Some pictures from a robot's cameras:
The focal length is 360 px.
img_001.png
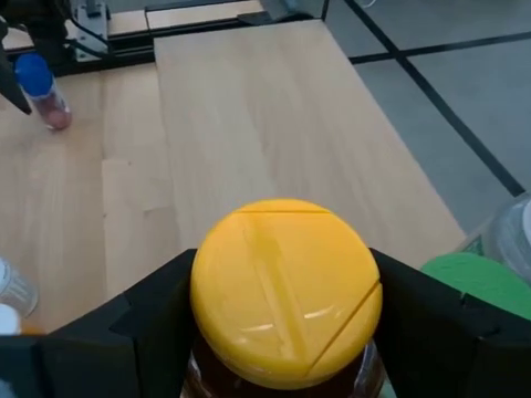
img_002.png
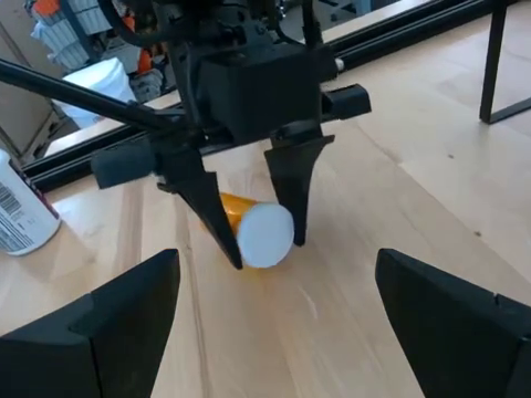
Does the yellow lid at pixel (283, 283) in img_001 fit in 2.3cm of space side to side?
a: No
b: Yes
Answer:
a
